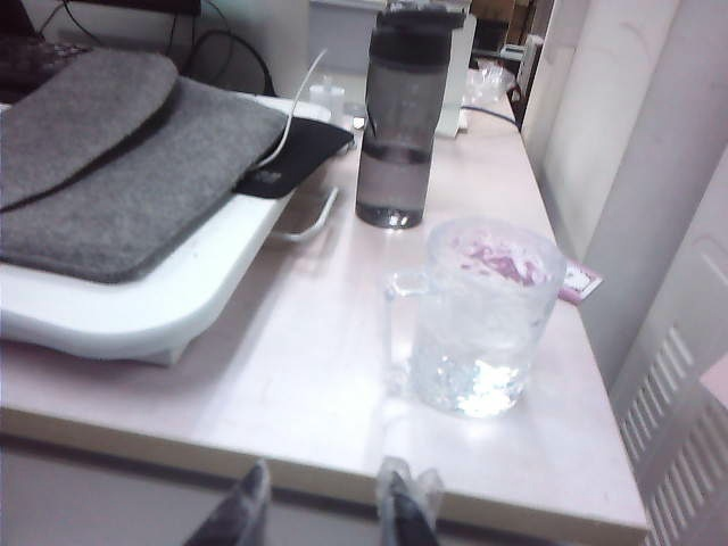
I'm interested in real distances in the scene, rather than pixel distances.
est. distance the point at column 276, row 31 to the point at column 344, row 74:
105 mm.
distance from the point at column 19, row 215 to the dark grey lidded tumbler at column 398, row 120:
299 mm.
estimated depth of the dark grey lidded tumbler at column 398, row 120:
465 mm.
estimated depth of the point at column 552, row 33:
751 mm.
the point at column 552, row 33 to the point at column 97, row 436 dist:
759 mm.
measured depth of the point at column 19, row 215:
317 mm.
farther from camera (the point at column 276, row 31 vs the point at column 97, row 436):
The point at column 276, row 31.
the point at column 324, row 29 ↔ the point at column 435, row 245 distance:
519 mm.
